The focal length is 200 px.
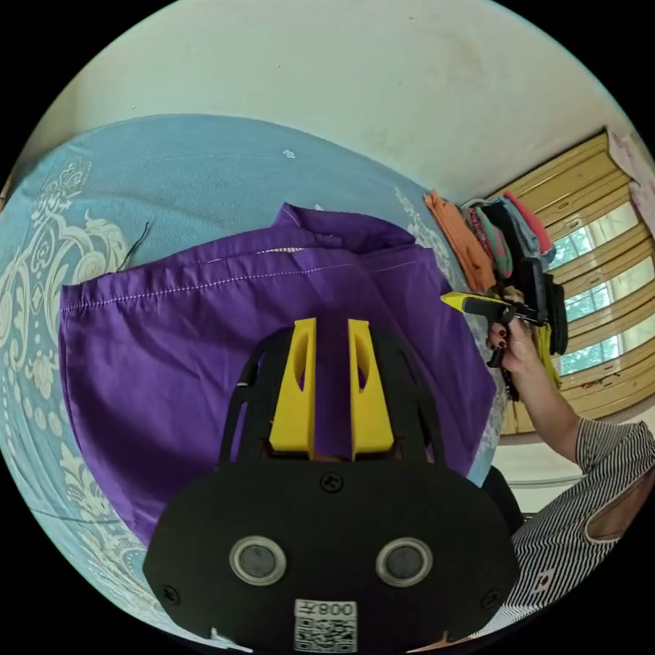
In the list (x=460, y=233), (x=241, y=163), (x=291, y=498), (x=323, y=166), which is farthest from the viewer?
(x=460, y=233)

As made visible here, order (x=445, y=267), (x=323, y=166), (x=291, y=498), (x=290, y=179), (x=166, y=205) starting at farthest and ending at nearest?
(x=445, y=267)
(x=323, y=166)
(x=290, y=179)
(x=166, y=205)
(x=291, y=498)

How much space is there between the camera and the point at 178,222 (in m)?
0.216

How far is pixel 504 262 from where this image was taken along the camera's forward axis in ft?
3.151

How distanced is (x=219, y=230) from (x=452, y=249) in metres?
0.992

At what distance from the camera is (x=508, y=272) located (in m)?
0.966

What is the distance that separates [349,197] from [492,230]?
3.839ft

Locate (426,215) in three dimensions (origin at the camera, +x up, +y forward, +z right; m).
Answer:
(0.513, 0.786, 0.450)

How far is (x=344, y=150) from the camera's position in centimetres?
55.2

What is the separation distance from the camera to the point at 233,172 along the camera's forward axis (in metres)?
0.285

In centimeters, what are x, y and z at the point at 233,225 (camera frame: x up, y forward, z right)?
(15.1, 26.3, -14.0)

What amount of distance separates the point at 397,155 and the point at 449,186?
1.982ft

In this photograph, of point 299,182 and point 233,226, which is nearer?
point 233,226

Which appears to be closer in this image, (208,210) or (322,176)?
(208,210)

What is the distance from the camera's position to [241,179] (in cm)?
29.0

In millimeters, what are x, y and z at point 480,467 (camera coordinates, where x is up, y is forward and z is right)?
(-473, 465, 516)

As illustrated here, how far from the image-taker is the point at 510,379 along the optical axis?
77.9 cm

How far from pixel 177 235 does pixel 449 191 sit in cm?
158.8

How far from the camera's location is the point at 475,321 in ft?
2.343

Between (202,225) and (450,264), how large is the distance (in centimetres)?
87.6

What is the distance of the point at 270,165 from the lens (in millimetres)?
337

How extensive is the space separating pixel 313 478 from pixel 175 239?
30.1 centimetres

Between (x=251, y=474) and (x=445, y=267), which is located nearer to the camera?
(x=251, y=474)
